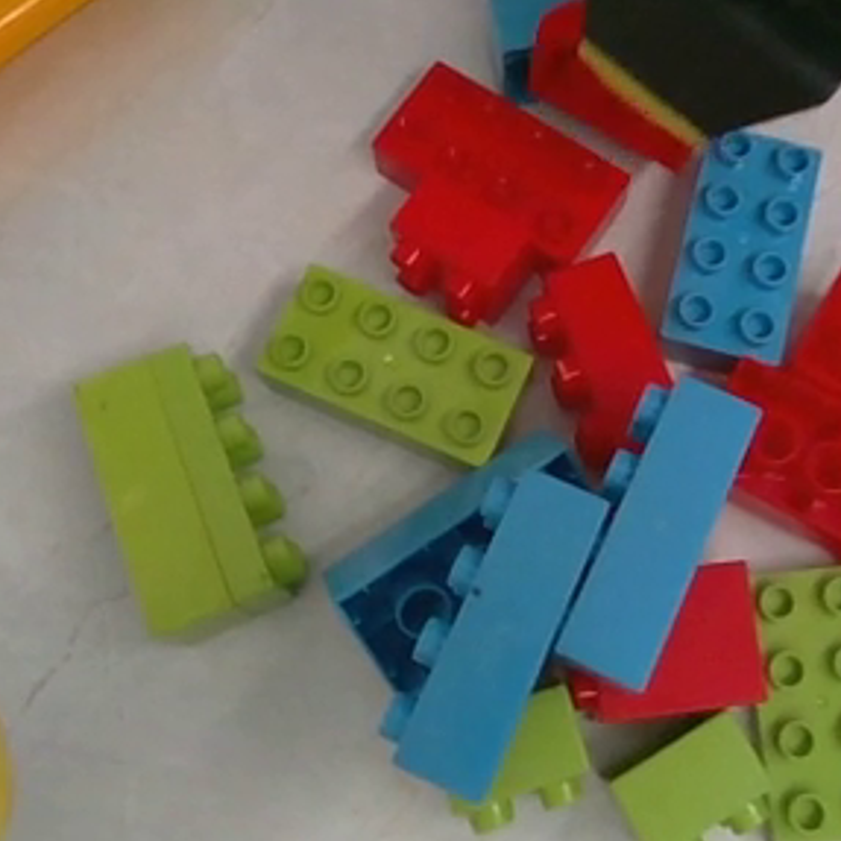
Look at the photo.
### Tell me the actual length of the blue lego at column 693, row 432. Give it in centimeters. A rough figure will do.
6 cm

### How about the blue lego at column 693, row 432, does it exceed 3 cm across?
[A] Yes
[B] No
B

